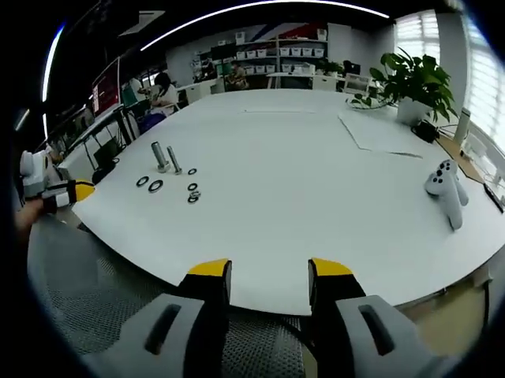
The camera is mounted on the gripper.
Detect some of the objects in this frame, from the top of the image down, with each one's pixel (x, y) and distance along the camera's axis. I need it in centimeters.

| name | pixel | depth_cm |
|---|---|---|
| white storage bin | [285, 51] | 370.9 |
| white storage bin | [306, 52] | 355.9 |
| white chair | [357, 84] | 211.0 |
| black rubber ring | [156, 185] | 28.9 |

